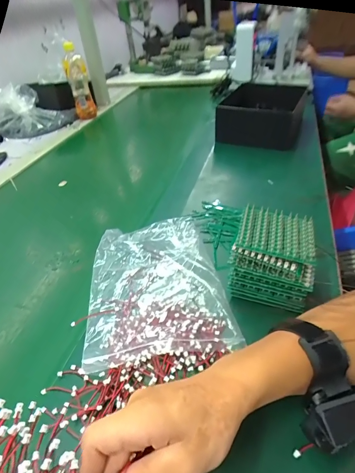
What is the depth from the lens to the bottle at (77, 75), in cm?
98.0
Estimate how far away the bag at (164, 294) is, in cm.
41.3
